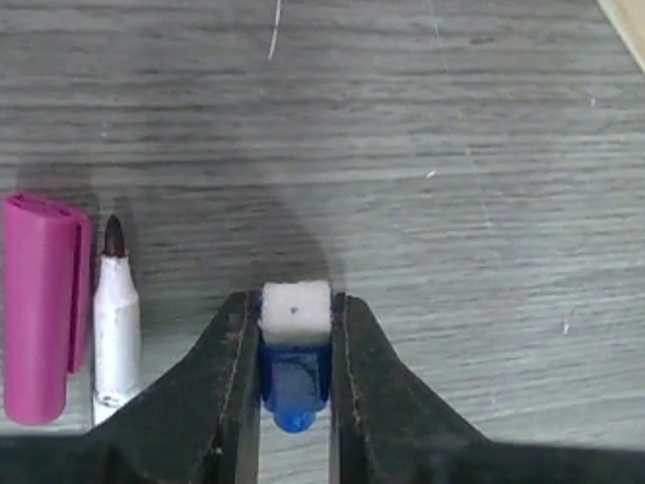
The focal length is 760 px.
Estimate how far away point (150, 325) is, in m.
0.15
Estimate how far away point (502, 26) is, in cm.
14.6
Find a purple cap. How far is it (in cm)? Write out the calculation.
Position in the image: (47, 236)
Edge pixels: (4, 309), (86, 309)
Span in pixels = 86 - 4 = 82 px
Physical span ~ 1.4 cm
Distance = focal length * physical span / span in pixels = 760 * 1.4 / 82 = 13.0 cm
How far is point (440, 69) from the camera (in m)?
0.14
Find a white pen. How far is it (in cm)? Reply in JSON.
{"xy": [115, 300], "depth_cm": 13.4}
